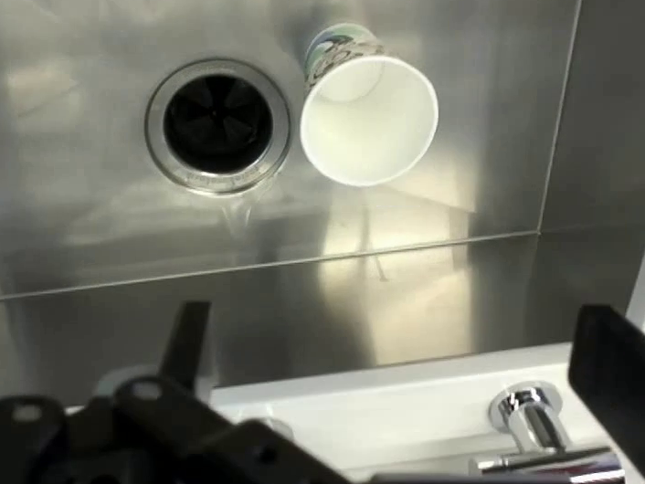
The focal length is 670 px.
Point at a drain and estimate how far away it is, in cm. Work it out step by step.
Position in the image: (216, 113)
Endpoints: (146, 127), (288, 127)
Size in pixels = 288 - 146 = 142 px
Real size ~ 11.4 cm
Depth = focal length * real size / size in pixels = 670 * 11.4 / 142 = 53.8 cm
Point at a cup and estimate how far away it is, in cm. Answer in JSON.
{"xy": [371, 104], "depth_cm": 42.3}
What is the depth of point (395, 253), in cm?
62.7
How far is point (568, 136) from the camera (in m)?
0.552
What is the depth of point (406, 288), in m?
0.596
